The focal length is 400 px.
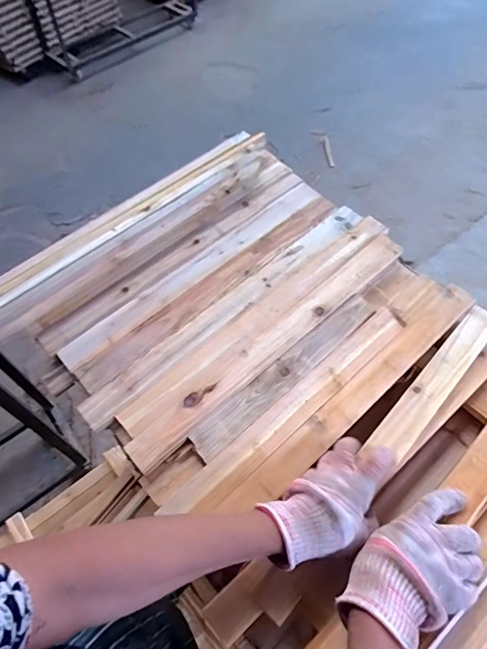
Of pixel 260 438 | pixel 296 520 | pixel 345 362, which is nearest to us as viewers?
pixel 296 520

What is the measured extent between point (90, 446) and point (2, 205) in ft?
5.27

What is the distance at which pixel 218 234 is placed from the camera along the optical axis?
635mm

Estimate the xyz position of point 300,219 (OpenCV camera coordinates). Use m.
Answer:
(0.091, -0.169, 0.656)

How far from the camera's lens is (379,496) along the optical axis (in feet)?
1.64

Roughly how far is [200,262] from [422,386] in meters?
0.35

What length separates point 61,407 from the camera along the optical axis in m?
1.97

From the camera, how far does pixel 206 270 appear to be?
23.71 inches

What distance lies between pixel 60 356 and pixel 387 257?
0.49m

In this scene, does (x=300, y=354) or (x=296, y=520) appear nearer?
(x=296, y=520)

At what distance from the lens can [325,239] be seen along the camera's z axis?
2.086 feet

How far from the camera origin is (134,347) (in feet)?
1.76

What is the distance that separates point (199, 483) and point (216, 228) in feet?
1.26

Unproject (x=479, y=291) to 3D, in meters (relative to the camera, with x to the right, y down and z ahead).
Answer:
(1.429, -0.197, 2.479)

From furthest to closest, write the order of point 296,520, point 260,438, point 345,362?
point 345,362 → point 260,438 → point 296,520

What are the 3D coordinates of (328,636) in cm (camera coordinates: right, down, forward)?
(8.3, 30.4, 38.1)

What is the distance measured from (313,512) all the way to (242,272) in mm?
345

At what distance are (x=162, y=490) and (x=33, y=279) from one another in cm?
32.2

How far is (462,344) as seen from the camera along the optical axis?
1.792ft

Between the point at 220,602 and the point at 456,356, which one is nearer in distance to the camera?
the point at 220,602

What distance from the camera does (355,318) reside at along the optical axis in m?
0.57

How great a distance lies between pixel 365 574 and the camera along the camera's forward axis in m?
0.36
